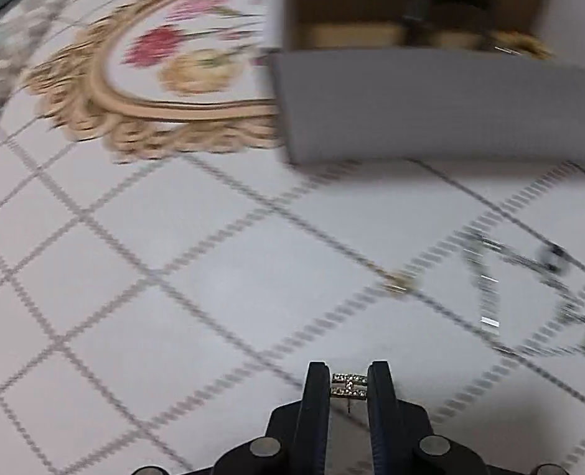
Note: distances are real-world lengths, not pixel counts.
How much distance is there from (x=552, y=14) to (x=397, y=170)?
6.53 inches

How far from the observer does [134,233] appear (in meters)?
0.178

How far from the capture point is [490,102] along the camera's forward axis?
0.435ft

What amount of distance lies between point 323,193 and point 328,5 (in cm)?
13.2

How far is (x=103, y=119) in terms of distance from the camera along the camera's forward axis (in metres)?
0.213

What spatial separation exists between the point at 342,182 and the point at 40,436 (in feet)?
0.655

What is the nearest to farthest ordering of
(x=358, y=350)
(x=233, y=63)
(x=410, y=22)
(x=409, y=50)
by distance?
(x=409, y=50) → (x=358, y=350) → (x=410, y=22) → (x=233, y=63)

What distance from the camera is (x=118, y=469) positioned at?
0.445 feet

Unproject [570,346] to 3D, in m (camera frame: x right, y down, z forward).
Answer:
(0.123, 0.047, 0.132)

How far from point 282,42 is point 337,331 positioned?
11.2 cm

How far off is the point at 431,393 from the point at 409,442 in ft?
0.225

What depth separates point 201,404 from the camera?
0.144 m

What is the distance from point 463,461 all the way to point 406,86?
122 mm

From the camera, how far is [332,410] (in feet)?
0.451

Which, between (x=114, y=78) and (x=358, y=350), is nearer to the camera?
(x=358, y=350)

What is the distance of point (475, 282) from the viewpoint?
0.491 ft

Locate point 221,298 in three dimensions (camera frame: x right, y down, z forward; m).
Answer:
(-0.031, 0.026, 0.160)

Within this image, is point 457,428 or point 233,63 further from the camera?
point 233,63

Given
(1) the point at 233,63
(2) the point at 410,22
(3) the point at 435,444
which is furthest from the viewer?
(1) the point at 233,63

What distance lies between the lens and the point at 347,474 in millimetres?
127

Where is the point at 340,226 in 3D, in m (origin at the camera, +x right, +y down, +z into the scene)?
(0.021, -0.005, 0.166)

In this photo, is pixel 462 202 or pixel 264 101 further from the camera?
pixel 264 101

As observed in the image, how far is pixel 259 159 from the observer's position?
0.185 meters
